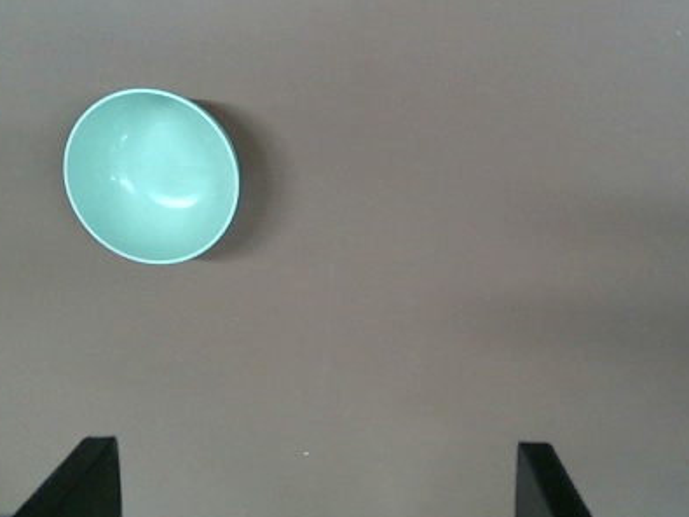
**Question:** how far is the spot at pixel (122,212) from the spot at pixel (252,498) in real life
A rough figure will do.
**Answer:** Roughly 12 in

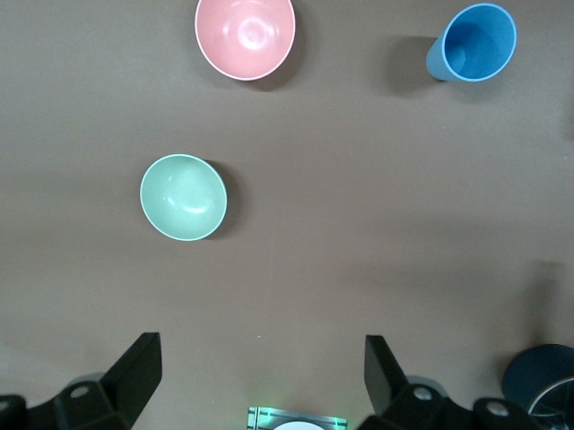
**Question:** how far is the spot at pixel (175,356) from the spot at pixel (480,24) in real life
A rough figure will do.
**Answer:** Roughly 29 in

